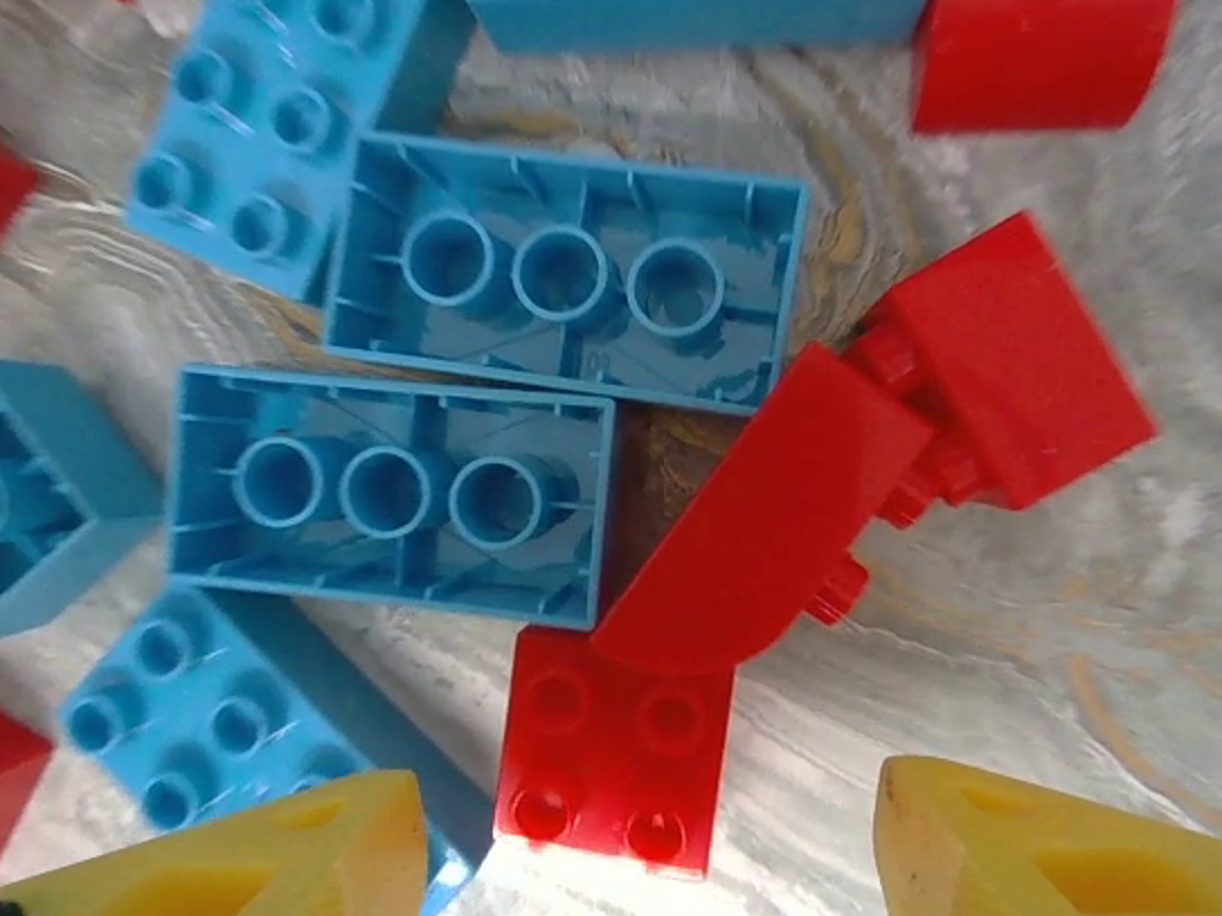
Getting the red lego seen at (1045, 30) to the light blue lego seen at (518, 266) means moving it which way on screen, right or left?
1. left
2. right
1. left
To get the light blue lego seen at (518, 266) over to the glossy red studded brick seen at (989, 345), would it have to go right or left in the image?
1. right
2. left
1. right
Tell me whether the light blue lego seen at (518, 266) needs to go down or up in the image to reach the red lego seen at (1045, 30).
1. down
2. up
2. up
